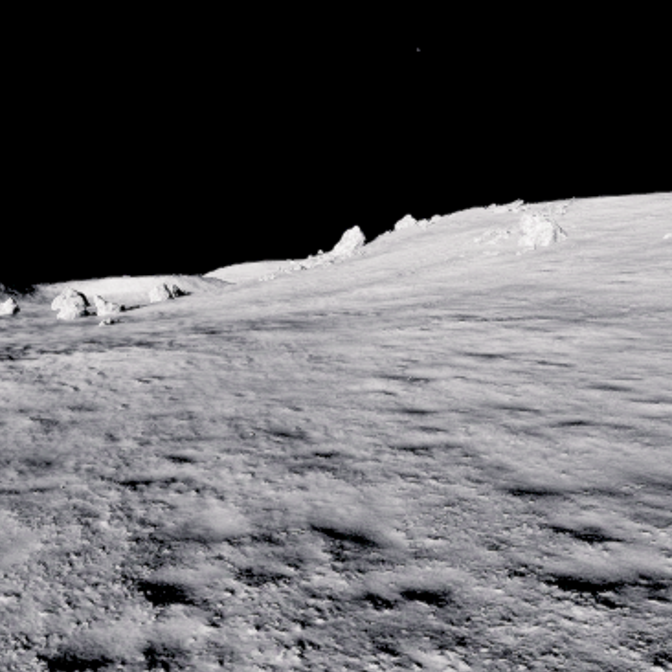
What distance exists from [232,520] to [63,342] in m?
27.8

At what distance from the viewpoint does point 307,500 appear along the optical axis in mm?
7203

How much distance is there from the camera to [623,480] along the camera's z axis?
24.5 ft

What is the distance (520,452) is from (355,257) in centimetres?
5124

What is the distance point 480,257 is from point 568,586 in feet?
136

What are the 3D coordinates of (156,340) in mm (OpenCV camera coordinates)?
(-8385, 253, 26740)

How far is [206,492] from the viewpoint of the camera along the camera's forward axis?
25.0 ft

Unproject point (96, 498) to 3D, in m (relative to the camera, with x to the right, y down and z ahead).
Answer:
(-3.23, 2.19, 7.61)

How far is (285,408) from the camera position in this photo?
475 inches

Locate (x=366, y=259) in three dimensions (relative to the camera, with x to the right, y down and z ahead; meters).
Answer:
(2.68, -7.12, 56.22)

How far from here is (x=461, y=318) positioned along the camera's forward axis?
23.5m

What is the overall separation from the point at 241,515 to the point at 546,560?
3.32 m

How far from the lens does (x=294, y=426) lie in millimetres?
10650

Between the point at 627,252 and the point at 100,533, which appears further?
the point at 627,252

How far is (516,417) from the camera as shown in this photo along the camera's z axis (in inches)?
410

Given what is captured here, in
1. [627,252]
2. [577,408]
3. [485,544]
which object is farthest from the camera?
[627,252]

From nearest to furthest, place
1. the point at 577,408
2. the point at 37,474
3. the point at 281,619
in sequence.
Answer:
the point at 281,619, the point at 37,474, the point at 577,408

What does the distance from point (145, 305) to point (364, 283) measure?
3040 cm

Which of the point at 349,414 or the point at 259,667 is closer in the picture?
the point at 259,667

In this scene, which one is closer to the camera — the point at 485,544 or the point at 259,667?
the point at 259,667

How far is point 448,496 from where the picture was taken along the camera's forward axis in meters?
7.15

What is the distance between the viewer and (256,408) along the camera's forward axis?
481 inches

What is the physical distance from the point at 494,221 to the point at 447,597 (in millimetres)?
55753
